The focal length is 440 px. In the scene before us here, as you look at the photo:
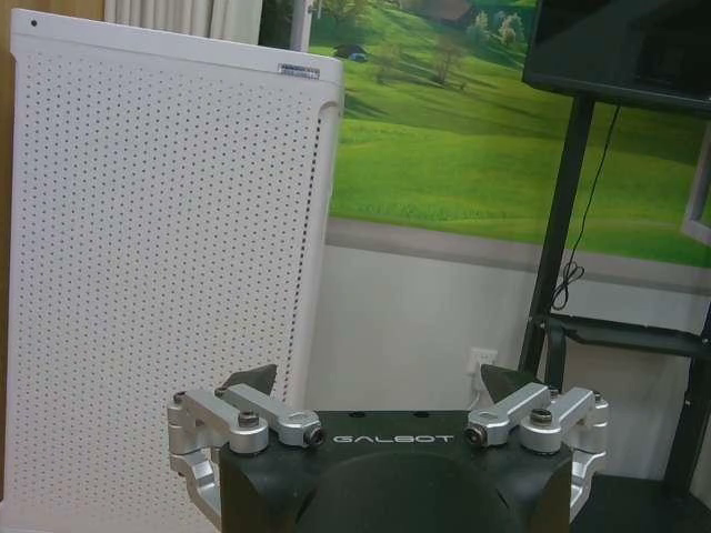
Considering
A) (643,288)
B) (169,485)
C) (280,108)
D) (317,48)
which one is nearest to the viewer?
(280,108)

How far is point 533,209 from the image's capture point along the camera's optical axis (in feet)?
4.184

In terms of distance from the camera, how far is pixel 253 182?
0.751 metres

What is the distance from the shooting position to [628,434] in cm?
138.3

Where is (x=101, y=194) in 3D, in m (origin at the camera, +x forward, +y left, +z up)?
(0.751, 0.446, 0.134)

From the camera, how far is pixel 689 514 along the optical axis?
1.223m

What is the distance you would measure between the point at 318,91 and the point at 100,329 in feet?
1.893

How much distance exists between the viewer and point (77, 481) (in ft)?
2.734

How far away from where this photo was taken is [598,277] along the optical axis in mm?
1306

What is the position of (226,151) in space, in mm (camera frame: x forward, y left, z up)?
(742, 226, 206)

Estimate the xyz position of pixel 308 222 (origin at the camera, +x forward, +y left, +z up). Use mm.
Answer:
(769, 88, 87)

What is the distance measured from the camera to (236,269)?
0.774 m

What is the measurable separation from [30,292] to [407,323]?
93.3 centimetres

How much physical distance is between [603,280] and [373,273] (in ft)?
2.285

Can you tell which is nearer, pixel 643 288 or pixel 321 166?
pixel 321 166

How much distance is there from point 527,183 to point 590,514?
36.38 inches

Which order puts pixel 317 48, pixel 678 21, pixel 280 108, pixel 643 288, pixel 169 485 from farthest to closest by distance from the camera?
pixel 643 288 → pixel 317 48 → pixel 678 21 → pixel 169 485 → pixel 280 108

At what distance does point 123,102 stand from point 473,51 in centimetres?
92.6

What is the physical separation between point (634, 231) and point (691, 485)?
82.3 centimetres

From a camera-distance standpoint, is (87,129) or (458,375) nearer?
(87,129)

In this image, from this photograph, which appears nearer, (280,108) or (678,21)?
(280,108)

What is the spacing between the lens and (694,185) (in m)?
1.261

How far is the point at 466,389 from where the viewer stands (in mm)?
1361
